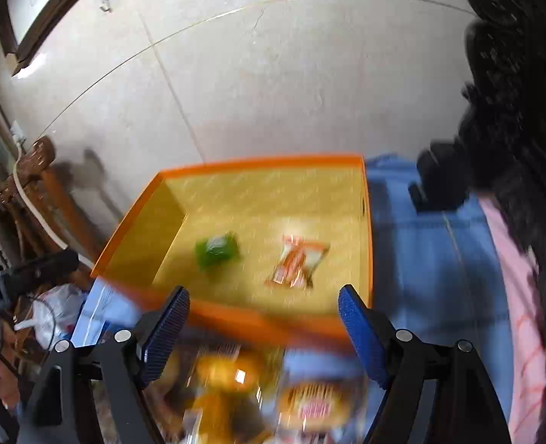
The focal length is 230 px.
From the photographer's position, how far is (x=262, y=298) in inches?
11.94

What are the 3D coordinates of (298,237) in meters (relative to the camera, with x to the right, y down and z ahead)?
(0.038, 0.024, 0.356)

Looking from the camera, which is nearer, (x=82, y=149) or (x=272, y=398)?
(x=272, y=398)

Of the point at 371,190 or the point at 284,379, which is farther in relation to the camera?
the point at 371,190

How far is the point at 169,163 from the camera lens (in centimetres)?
45.1

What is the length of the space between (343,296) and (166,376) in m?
0.242

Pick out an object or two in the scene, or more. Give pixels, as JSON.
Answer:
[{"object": "pink cloth", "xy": [522, 310]}]

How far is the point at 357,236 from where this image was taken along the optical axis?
0.334 m

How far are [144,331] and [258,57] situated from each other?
1.153 ft

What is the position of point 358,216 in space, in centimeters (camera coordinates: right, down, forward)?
(13.4, -0.8, 35.1)

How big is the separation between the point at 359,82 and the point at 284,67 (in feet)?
0.371

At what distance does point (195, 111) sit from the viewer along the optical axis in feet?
1.175

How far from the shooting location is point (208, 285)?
334mm

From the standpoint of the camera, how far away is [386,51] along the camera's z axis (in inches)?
9.41

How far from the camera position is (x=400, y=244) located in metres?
0.303

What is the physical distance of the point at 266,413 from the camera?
198mm

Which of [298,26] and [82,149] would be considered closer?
[298,26]

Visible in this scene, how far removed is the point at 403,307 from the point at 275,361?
16.8 cm
